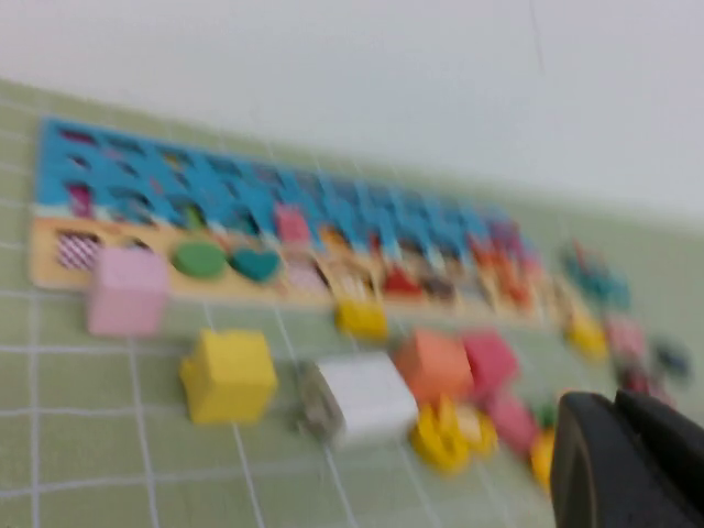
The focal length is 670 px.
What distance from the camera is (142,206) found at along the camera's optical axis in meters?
0.46

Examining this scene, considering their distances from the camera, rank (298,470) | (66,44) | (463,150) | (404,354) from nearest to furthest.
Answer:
(298,470)
(404,354)
(66,44)
(463,150)

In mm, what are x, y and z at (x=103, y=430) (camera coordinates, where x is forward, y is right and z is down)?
(322, -119, 77)

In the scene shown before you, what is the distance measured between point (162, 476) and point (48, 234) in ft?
0.57

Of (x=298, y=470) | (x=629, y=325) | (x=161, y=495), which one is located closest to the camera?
(x=161, y=495)

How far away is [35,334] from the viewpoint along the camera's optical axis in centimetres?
34.7

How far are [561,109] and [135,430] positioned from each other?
0.62 m

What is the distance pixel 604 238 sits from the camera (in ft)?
2.75

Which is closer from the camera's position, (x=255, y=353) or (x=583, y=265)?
(x=255, y=353)

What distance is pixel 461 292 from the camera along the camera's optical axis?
0.56m

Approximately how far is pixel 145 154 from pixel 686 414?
0.50m

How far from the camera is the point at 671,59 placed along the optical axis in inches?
30.89

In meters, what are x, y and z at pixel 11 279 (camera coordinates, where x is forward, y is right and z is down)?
(0.369, -0.187, 0.005)

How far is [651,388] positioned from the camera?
1.894ft

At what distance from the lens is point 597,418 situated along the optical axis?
10.1cm

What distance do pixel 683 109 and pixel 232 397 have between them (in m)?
0.75

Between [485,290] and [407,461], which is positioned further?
[485,290]

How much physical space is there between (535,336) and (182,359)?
1.025 ft

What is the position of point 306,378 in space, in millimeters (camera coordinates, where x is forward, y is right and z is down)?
(381, -27, 62)

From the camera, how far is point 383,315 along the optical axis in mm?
472

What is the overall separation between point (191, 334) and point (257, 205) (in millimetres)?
161

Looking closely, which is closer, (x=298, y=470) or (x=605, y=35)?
(x=298, y=470)

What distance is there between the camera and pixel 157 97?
583mm
